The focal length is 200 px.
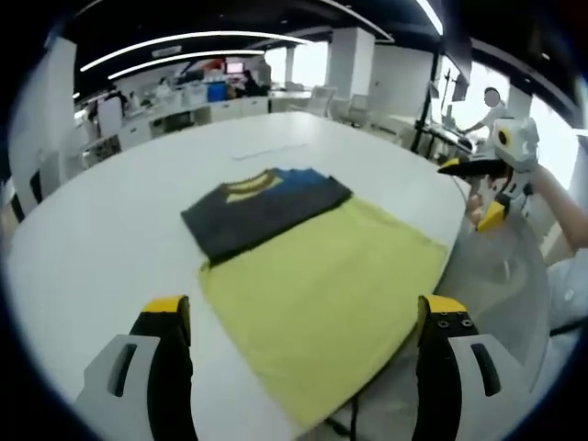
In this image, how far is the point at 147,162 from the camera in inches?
20.88

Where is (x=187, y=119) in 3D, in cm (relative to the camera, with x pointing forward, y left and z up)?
(257.2, 191.5, 160.5)

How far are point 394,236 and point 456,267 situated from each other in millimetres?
151

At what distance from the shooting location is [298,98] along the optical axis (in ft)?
8.683

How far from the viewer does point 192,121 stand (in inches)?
103.12

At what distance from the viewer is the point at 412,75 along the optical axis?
318.7 cm

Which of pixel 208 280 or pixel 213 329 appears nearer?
pixel 213 329

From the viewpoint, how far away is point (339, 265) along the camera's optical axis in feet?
0.898

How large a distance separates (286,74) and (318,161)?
670.8 cm

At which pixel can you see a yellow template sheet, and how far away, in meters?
(322, 294), 0.234 meters

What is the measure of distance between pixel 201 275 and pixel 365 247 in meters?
0.253

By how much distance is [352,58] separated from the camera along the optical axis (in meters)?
3.112

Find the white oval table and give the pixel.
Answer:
(101,230)

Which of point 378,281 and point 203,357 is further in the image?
point 378,281

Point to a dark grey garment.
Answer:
(266, 206)

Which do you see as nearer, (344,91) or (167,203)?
(167,203)

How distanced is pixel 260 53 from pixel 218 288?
7.854 metres

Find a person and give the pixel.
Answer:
[491, 106]

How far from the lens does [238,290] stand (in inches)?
8.90

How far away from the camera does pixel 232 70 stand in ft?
12.575

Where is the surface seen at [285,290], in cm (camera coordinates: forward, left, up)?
(23.5, 2.1, -9.6)
